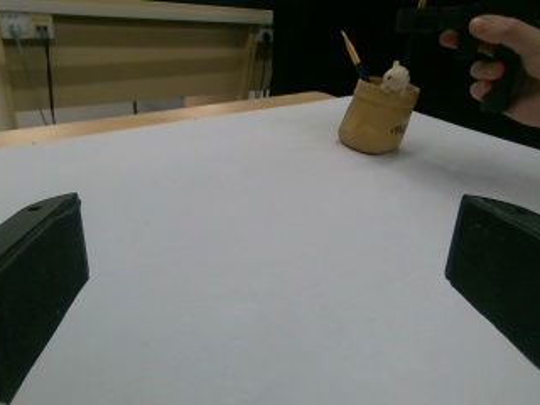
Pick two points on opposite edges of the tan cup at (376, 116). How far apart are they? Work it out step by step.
Real size ~ 7.2 cm
Endpoints: (364, 152), (385, 92)
Size in pixels = sqrt((385 - 364)**2 + (152 - 92)**2) = 64 px
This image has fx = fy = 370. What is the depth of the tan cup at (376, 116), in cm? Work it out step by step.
Depth = focal length * real size / size in pixels = 370 * 7.2 / 64 = 41.6 cm
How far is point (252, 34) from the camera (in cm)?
191.6
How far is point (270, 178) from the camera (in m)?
0.365
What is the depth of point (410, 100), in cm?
42.2
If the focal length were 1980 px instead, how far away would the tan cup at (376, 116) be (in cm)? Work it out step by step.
Depth = focal length * real size / size in pixels = 1980 * 7.2 / 64 = 222.8 cm
